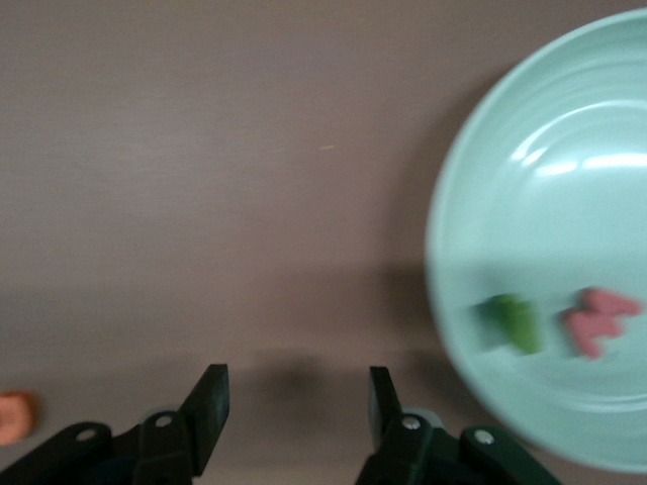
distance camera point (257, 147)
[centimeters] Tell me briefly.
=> From where the picture was taken, point (257, 147) is about 19.1 cm away.
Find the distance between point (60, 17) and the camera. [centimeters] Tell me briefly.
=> Point (60, 17) lies at roughly 18.8 cm from the camera.
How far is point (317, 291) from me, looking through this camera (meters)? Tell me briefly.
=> The z-distance from the camera to point (317, 291) is 0.194 m.
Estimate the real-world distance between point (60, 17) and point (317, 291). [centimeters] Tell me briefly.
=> The Euclidean distance from point (60, 17) to point (317, 291) measures 18.3 cm.
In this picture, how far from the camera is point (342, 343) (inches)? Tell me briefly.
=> Point (342, 343) has a depth from the camera of 7.7 in.
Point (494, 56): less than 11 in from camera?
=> yes
